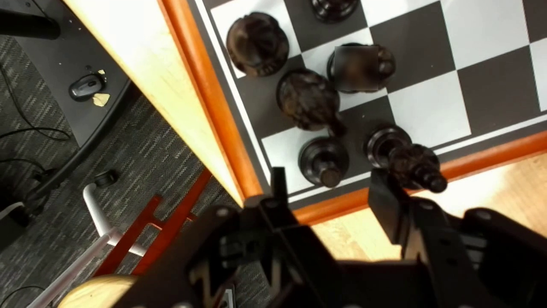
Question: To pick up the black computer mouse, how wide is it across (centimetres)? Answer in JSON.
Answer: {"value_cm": 7.9}

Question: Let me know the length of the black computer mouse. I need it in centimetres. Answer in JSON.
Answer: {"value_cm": 11.8}

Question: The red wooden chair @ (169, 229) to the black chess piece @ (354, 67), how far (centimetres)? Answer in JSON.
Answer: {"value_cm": 82.6}

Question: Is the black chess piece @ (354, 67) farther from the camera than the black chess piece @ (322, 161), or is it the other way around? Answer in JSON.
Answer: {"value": "black chess piece @ (322, 161)"}

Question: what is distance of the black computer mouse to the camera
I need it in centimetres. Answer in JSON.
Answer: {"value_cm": 105.9}

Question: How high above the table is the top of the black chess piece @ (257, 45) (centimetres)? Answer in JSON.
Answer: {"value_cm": 10.2}

